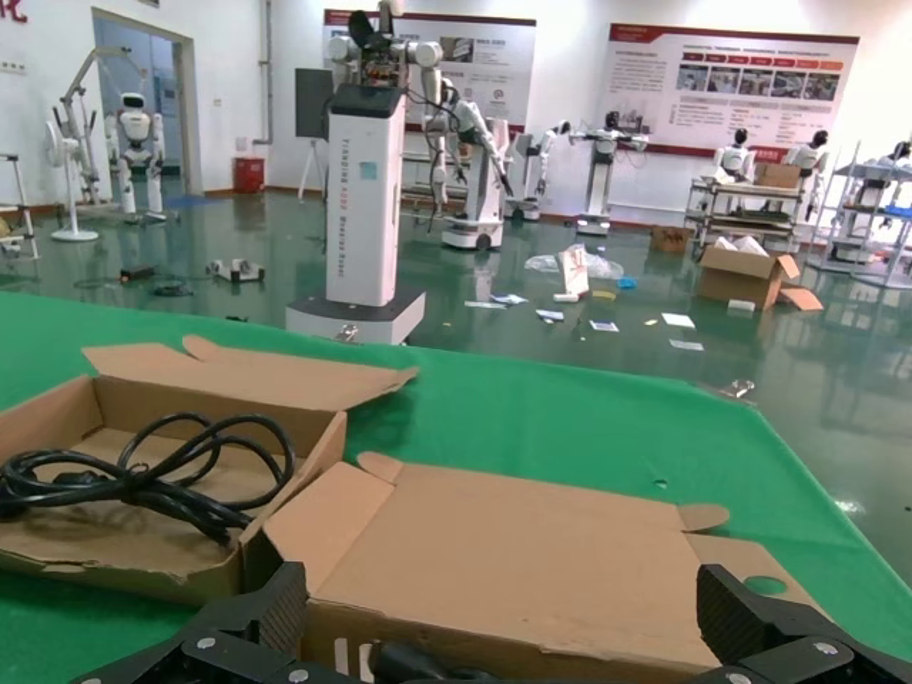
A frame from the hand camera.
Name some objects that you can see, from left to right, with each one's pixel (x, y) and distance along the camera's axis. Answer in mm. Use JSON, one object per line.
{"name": "metal cart", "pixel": [10, 244], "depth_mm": 4076}
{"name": "white standing fan", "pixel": [60, 150], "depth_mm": 4865}
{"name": "brown cardboard box", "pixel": [117, 545], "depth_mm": 383}
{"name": "white humanoid robot", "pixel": [144, 133], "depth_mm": 5425}
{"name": "coiled black cable", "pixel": [163, 489], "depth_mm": 384}
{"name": "red bin", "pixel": [248, 173], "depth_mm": 6830}
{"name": "white humanoid robot", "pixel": [361, 298], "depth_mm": 2645}
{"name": "white humanoid robot", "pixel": [480, 225], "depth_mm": 5706}
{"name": "red and white poster", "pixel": [489, 61], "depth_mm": 6609}
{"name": "brown cardboard box", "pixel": [508, 577], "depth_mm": 335}
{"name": "white humanoid robot", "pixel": [526, 207], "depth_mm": 6930}
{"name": "white humanoid robot", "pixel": [594, 221], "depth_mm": 6739}
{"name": "clear plastic bag", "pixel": [597, 267], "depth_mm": 4897}
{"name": "brown cardboard box", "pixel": [663, 238], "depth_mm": 6280}
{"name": "red and white poster", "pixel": [688, 90], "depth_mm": 6299}
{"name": "metal cart", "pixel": [711, 220], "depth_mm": 5999}
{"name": "brown cardboard box", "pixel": [726, 275], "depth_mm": 4535}
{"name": "white humanoid robot", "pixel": [736, 160], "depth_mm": 6165}
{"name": "brown cardboard box", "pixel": [778, 175], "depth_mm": 6094}
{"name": "white humanoid robot", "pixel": [812, 157], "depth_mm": 5954}

